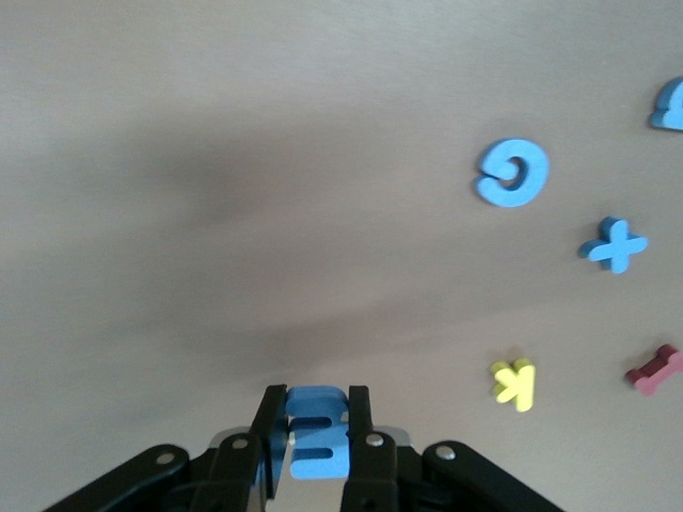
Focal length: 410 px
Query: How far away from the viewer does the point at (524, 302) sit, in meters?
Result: about 0.224 m
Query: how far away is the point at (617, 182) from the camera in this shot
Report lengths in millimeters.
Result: about 202 mm
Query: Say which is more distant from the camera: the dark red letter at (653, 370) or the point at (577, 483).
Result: the point at (577, 483)
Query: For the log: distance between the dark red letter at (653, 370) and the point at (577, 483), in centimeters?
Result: about 10.1 cm
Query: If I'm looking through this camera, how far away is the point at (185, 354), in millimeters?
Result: about 222 mm
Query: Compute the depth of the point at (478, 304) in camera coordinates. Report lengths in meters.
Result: about 0.222 m
